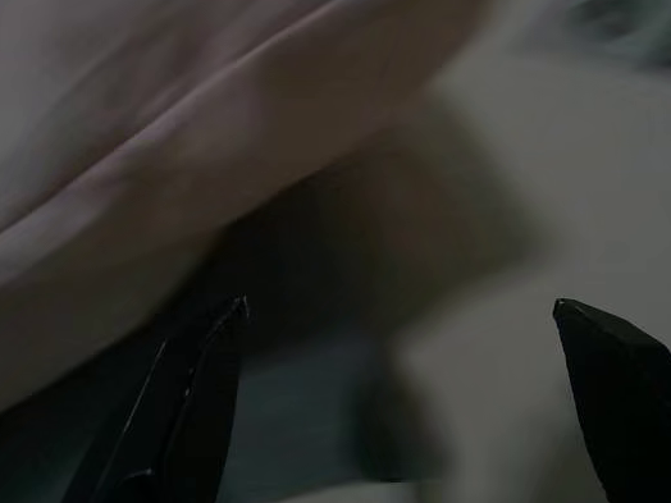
1. Estimate how far from the lens the surface at [206, 325] is. [millimetres]
94
2. Estimate how far from the lens the surface at [109, 154] is. [millimetres]
117
3. Estimate how far from the lens the surface at [176, 417] is. [millimetres]
75
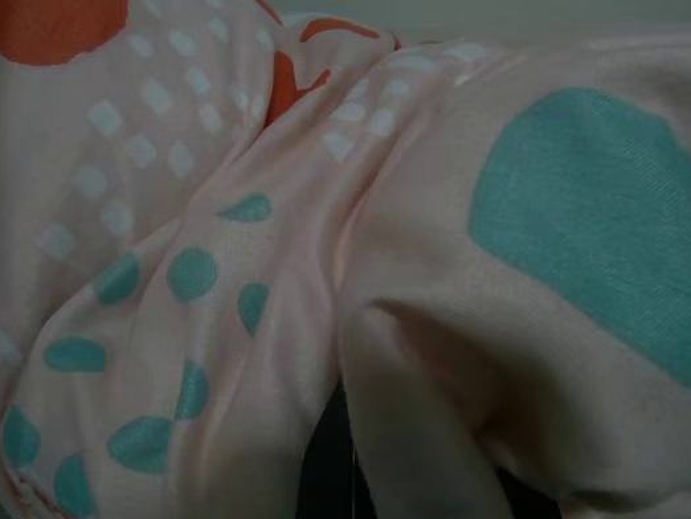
4. Estimate how far from the lens the surface at [663, 200] is. [millimetres]
67
5. Estimate how far from the lens the surface at [547, 221] is. [millimetres]
64
6. Estimate how far from the lens the surface at [636, 322] is. [millimetres]
60
